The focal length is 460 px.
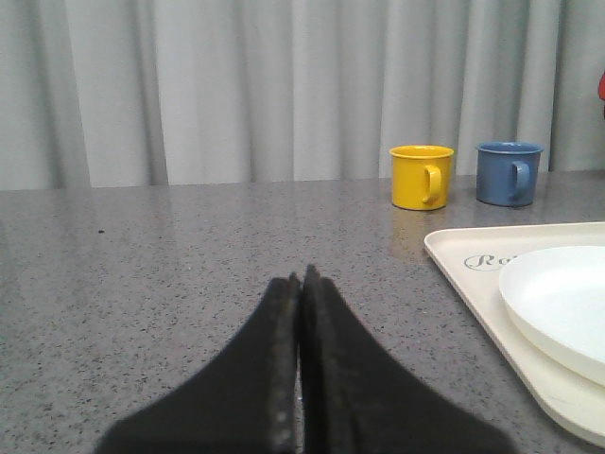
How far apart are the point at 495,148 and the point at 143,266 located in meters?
0.454

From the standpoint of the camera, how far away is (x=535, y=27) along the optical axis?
65.5 centimetres

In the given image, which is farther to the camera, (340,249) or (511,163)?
(511,163)

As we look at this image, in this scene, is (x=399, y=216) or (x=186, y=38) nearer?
(x=399, y=216)

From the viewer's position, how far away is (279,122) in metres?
0.717

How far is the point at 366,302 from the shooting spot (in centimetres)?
34.8

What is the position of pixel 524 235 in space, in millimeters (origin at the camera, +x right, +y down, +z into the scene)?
(215, 29, 454)

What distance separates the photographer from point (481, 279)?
1.227ft

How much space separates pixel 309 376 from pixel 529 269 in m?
0.320

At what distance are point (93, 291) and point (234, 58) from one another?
416mm

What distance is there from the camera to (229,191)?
684 millimetres

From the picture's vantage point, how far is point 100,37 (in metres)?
0.660

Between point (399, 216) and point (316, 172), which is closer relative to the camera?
point (399, 216)

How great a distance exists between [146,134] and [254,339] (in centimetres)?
68.2

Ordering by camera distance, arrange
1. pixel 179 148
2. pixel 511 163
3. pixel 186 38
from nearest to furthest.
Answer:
1. pixel 511 163
2. pixel 186 38
3. pixel 179 148

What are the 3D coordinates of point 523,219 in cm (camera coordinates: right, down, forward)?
(24.5, 1.5, 51.9)

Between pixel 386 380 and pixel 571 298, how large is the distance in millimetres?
326

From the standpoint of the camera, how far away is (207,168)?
28.47 inches

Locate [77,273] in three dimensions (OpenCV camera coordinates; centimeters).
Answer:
(-20.3, 6.1, 41.9)

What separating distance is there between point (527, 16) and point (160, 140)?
1.867 ft

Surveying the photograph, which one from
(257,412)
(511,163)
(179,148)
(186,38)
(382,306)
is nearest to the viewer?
(257,412)

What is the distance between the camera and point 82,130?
70.8 centimetres

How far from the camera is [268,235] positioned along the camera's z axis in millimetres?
497
